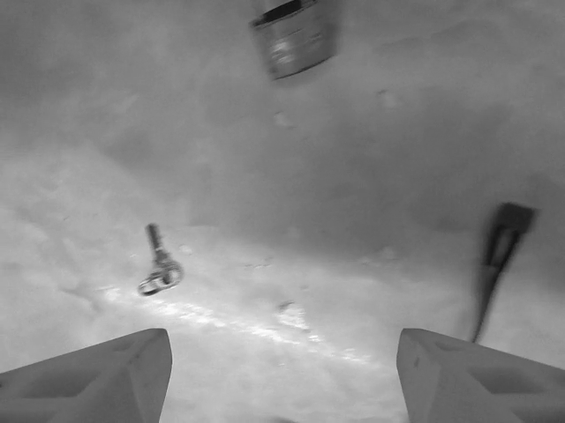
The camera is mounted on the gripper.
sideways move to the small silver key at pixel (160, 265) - left: 63 millimeters
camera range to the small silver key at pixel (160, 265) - 178 millimeters
